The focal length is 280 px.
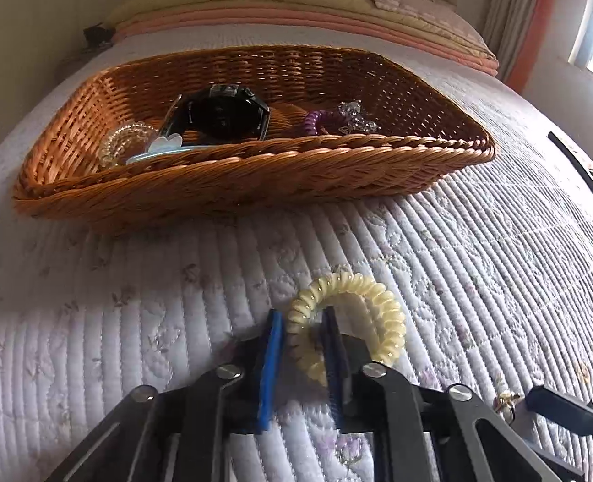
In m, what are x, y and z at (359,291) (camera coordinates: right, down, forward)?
(0.030, 0.024, 0.130)

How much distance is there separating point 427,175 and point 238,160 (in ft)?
0.394

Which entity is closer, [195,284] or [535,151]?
[195,284]

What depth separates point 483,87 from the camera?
654mm

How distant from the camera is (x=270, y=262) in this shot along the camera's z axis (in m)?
0.143

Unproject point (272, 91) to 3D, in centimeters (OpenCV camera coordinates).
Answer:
(-2.3, -13.7, 23.2)

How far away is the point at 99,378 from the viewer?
9.2 cm

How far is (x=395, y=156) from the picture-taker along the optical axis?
0.114 meters

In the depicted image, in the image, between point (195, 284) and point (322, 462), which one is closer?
point (322, 462)

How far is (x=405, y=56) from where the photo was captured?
652 mm

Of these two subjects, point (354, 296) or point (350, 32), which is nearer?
point (354, 296)

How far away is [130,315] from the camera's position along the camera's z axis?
0.115 meters

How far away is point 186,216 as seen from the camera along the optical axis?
0.473ft

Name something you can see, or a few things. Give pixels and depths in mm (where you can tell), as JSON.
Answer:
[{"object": "clear tie", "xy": [123, 142]}, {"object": "purple tie", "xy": [322, 122]}, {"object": "black strip", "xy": [579, 170]}, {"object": "black watch", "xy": [221, 114], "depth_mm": 147}, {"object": "wicker basket", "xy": [257, 174], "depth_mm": 104}, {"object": "cream spiral hair tie", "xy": [350, 317]}]

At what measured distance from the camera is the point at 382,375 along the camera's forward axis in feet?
0.239

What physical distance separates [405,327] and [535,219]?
219 millimetres

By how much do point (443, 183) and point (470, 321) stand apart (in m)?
0.124

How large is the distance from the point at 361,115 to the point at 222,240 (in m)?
0.128
